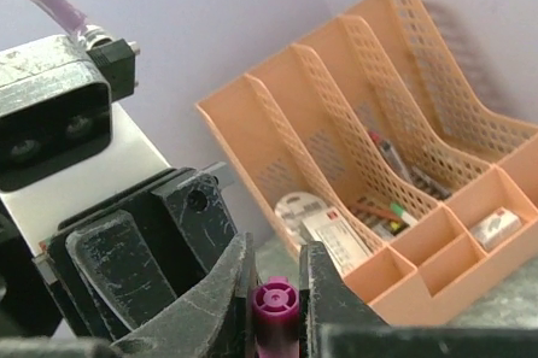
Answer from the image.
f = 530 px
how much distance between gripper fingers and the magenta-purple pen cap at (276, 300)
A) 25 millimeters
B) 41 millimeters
A
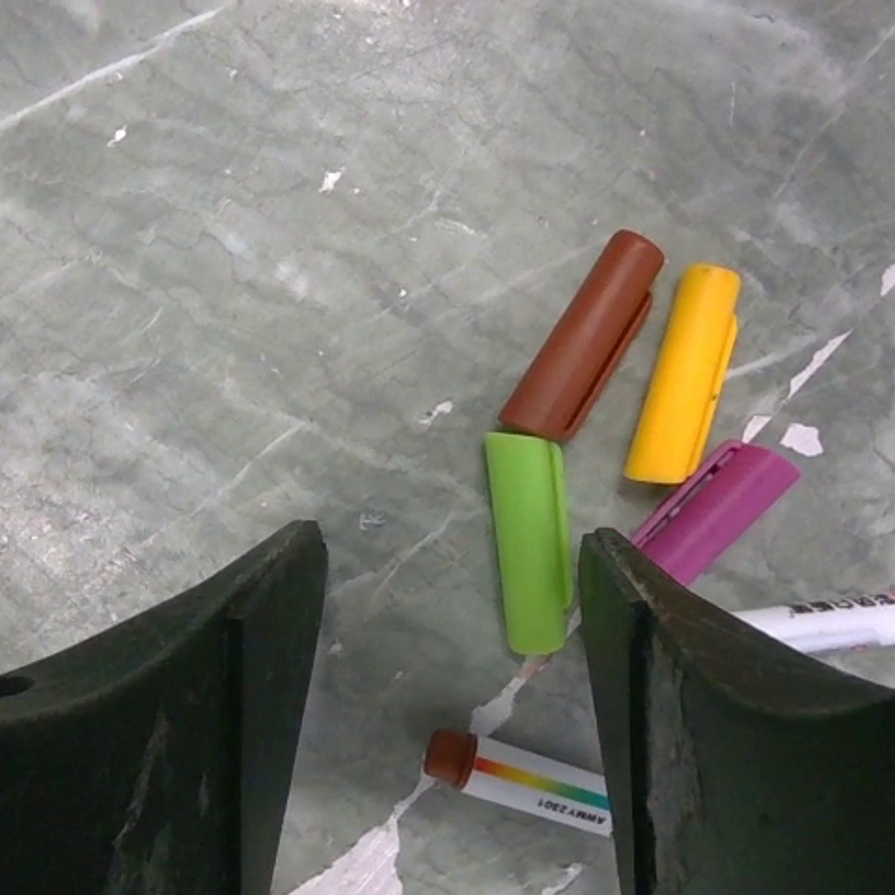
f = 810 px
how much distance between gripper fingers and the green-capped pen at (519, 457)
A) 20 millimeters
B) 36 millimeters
A
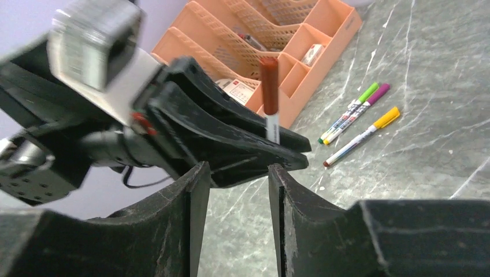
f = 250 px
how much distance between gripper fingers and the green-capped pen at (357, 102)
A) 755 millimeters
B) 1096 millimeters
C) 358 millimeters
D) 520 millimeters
C
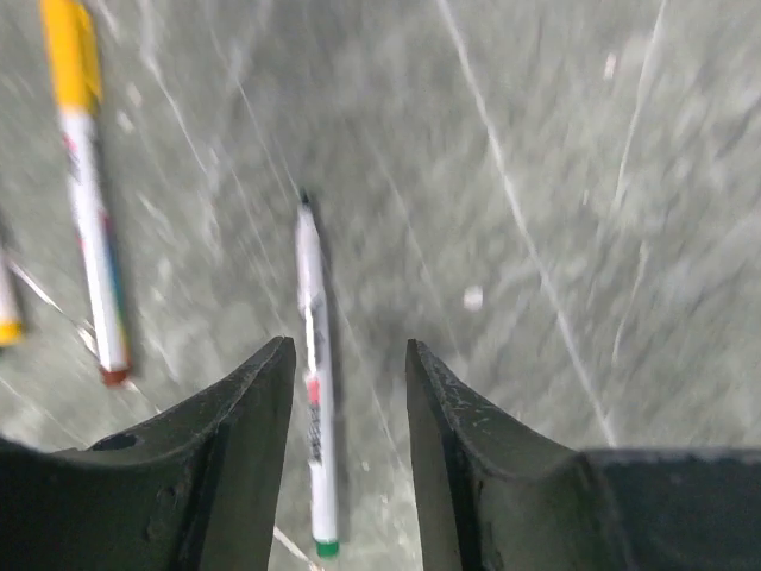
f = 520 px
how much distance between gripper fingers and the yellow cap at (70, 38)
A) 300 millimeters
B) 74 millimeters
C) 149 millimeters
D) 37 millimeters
C
